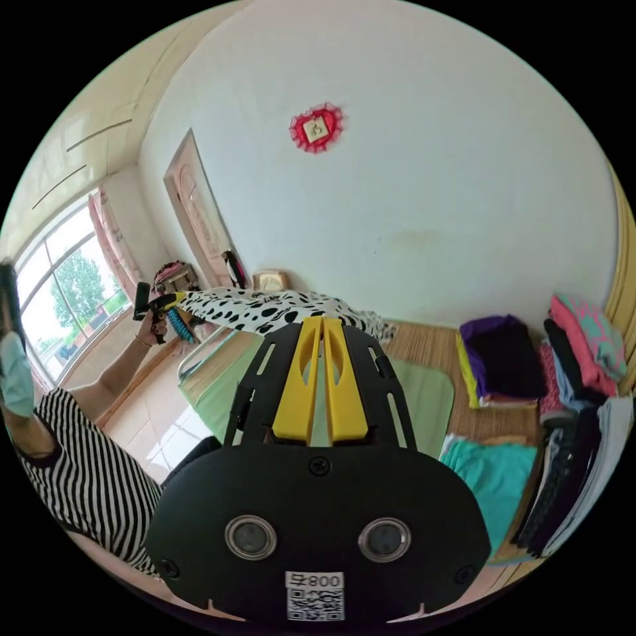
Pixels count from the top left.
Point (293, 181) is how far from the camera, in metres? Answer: About 0.755 metres.
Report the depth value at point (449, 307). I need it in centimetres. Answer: About 70.2 centimetres.
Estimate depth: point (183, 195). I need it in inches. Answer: About 52.6 inches.
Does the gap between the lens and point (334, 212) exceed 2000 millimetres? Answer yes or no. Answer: No.
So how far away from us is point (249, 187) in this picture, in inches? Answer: About 35.5 inches.
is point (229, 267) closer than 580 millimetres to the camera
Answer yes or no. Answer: No.
